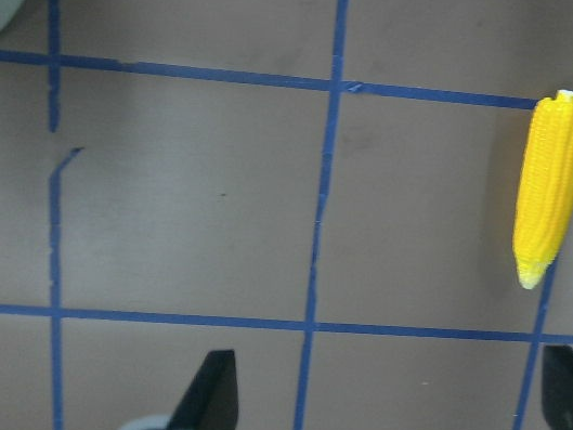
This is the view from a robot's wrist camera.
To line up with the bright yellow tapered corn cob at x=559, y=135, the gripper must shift right.
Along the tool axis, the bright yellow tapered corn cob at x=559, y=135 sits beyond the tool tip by twenty-eight centimetres.
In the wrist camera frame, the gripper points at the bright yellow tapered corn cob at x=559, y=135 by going up.
